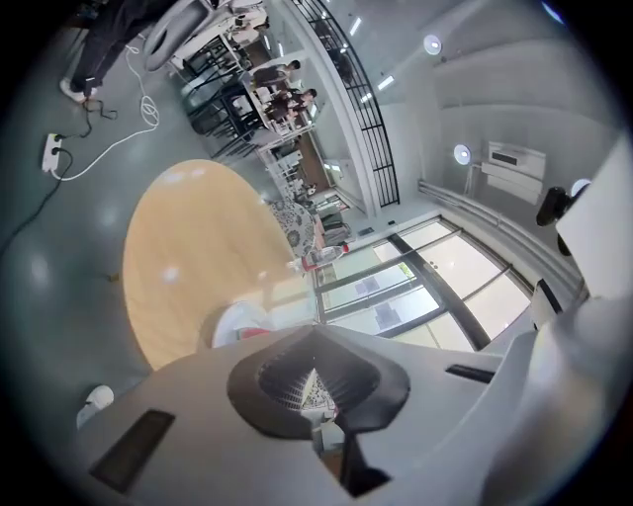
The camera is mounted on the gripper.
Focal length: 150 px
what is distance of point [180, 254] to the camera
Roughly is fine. About 5 in.
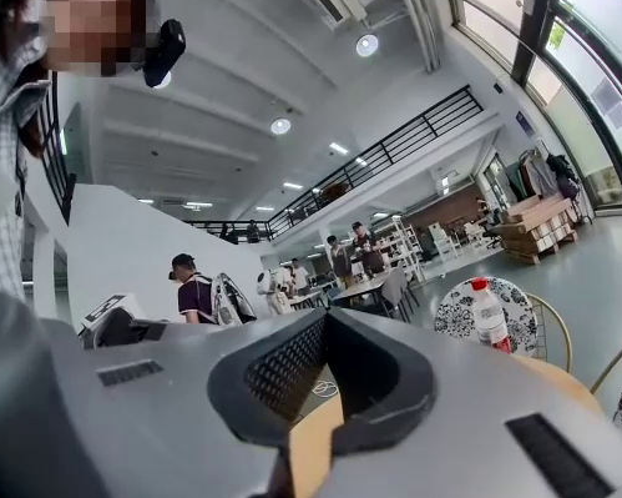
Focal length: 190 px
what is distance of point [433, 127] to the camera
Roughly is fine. About 118 in.
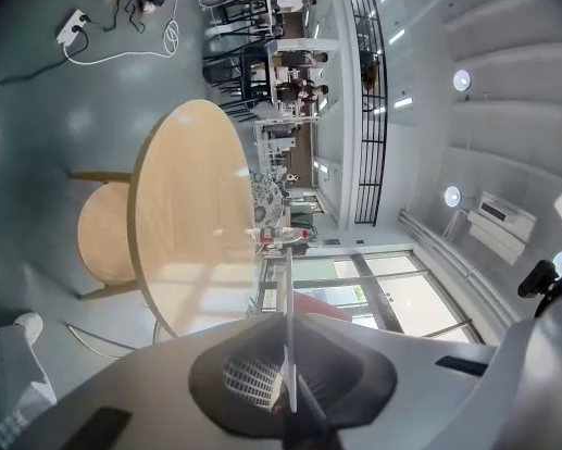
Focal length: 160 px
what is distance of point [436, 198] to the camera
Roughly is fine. About 141 in.
